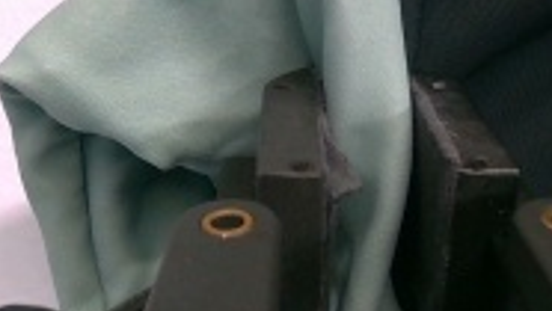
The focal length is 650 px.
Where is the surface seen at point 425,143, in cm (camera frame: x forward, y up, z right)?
(8.9, 0.2, 2.1)

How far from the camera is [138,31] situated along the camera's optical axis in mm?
98

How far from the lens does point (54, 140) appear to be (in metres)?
0.11

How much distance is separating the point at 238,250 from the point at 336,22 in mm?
39

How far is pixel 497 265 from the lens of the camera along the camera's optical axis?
0.08m

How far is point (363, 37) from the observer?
3.61 inches

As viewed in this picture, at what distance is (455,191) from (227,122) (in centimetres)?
3.7

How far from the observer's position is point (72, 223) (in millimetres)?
109

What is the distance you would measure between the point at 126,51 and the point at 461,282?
5.8cm

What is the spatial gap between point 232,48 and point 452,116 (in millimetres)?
35

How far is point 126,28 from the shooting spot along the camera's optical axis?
0.319 ft

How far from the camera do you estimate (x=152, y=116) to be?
97 mm

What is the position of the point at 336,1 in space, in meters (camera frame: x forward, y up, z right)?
(0.092, 0.022, 0.009)

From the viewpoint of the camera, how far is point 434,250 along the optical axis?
0.281 feet

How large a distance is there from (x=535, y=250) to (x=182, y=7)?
6.1cm

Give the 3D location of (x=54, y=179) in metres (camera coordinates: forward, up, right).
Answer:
(0.107, -0.004, -0.036)

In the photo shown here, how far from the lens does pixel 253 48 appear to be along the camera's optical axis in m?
0.10
